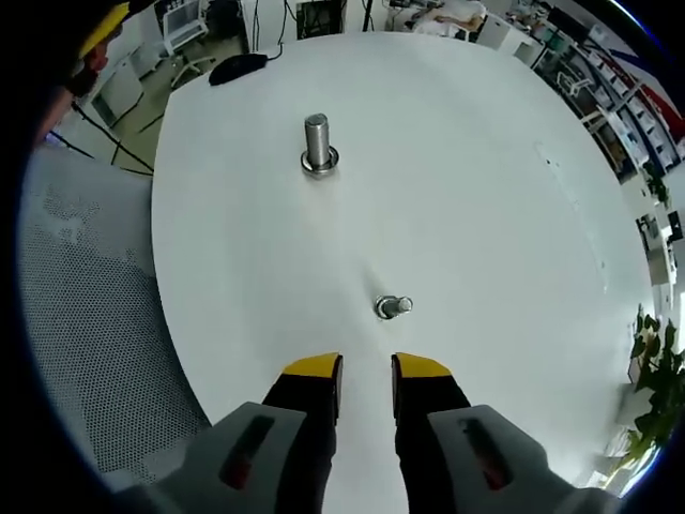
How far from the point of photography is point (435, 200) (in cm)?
22.1

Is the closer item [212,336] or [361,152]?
[212,336]

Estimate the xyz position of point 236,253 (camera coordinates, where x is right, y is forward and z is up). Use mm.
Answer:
(-115, 187, 2)

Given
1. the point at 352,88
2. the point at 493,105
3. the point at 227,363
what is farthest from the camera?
the point at 493,105

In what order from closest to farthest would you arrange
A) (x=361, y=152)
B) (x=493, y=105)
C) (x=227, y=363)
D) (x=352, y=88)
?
1. (x=227, y=363)
2. (x=361, y=152)
3. (x=352, y=88)
4. (x=493, y=105)

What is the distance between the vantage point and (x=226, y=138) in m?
0.222

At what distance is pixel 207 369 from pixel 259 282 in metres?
0.104

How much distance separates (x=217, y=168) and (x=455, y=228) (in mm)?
271

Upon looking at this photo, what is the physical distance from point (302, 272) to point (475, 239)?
0.573ft

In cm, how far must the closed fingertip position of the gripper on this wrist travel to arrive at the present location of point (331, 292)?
7.3

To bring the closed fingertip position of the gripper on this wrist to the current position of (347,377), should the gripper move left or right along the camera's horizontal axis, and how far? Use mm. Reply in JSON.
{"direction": "left", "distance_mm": 22}

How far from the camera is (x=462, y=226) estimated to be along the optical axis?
8.53 inches

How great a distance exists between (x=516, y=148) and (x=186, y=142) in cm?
49.8

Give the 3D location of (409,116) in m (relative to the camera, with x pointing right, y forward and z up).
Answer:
(0.065, 0.255, 0.185)

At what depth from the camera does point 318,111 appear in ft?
0.797

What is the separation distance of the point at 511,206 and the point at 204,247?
0.350 m

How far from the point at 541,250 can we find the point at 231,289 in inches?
13.89

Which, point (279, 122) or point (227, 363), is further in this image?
point (279, 122)

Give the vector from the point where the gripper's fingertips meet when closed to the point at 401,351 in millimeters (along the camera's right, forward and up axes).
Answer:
(24, 52, -27)

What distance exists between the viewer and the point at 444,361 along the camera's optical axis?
0.180 metres

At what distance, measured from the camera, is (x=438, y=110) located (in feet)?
0.876

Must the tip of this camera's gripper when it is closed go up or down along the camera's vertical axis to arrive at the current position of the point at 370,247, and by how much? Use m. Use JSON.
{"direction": "up", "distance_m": 0.062}

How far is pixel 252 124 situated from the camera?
0.755 ft

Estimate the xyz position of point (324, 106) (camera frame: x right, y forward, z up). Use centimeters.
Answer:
(-4.6, 24.6, 19.4)

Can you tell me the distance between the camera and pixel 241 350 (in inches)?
6.51

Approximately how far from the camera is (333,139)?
0.231 m

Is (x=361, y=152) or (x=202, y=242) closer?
(x=202, y=242)
